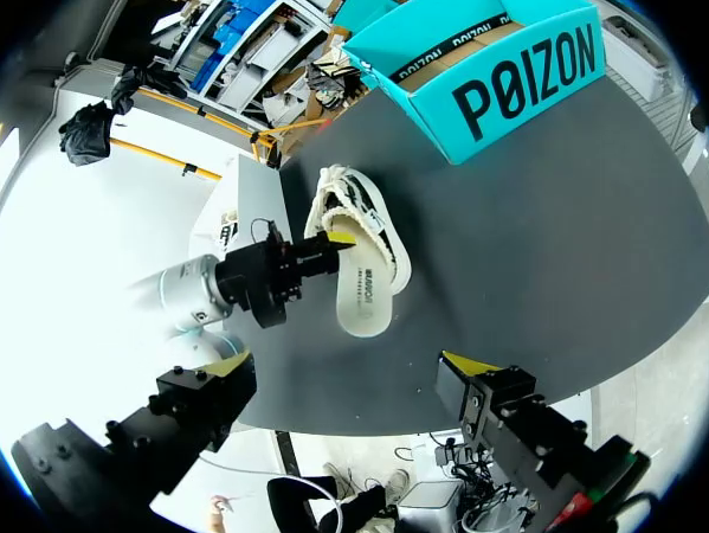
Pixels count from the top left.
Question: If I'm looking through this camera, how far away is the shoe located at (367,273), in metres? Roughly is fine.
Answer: 0.32 m

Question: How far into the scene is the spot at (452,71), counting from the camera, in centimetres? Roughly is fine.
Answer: 19 cm

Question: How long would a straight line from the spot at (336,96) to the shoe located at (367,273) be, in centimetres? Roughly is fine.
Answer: 175 cm

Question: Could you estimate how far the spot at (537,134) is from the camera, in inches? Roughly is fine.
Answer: 10 in

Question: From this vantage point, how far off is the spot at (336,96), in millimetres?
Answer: 1520 mm

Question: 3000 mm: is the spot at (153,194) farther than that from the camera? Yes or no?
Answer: no

